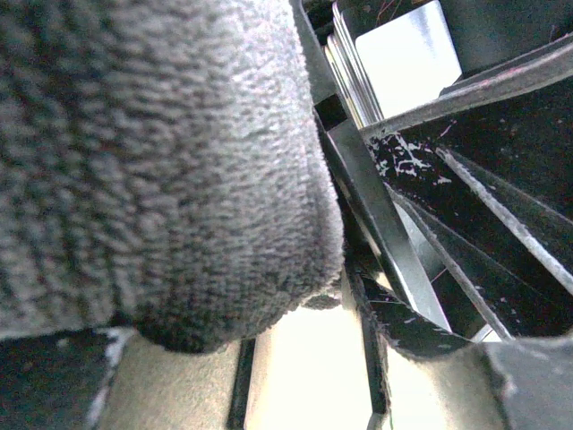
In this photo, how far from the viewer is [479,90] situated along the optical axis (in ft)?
0.261

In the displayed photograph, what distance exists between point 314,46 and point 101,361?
76 millimetres

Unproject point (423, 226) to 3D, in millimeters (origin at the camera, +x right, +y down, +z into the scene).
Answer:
(38, 3, 106)

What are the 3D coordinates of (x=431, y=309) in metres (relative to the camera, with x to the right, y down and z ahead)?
(0.043, 0.028, 0.111)

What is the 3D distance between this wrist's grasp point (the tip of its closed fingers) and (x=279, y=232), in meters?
0.092

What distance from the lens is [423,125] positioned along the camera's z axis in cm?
9.5

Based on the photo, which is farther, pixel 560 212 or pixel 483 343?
pixel 560 212

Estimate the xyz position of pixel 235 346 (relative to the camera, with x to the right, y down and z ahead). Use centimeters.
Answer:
(-0.9, 2.3, 7.0)

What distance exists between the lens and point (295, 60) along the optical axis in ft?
0.204

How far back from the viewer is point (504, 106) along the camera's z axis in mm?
76

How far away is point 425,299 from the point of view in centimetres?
11.0

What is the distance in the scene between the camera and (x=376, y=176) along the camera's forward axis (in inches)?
3.84

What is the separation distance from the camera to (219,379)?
0.058 meters

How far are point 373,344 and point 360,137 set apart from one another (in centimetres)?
4.8

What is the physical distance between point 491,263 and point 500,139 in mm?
31

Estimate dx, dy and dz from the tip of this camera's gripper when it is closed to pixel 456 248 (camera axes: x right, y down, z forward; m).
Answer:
(0.035, -0.011, -0.051)

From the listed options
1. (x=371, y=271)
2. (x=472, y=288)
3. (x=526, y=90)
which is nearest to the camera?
(x=526, y=90)

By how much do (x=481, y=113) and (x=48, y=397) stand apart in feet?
0.285

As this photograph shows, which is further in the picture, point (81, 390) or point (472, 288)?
point (472, 288)

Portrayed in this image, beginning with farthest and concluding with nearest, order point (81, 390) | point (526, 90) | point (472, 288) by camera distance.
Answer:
point (472, 288), point (526, 90), point (81, 390)

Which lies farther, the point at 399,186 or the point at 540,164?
the point at 399,186

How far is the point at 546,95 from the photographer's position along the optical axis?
2.63 inches

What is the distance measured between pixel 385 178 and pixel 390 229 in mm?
19

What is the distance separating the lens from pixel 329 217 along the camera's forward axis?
65 millimetres

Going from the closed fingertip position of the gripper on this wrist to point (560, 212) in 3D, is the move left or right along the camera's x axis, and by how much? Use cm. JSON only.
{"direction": "right", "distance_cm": 4.6}
